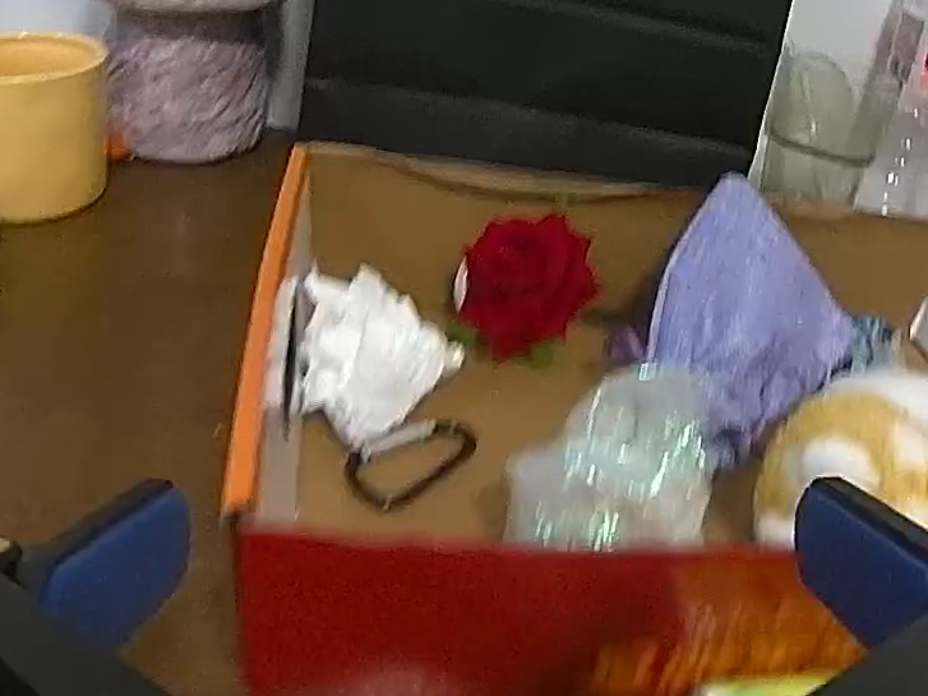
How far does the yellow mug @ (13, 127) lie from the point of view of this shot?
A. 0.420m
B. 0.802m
A
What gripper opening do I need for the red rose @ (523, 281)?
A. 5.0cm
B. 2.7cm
A
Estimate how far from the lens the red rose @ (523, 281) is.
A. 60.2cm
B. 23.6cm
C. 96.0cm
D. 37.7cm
D
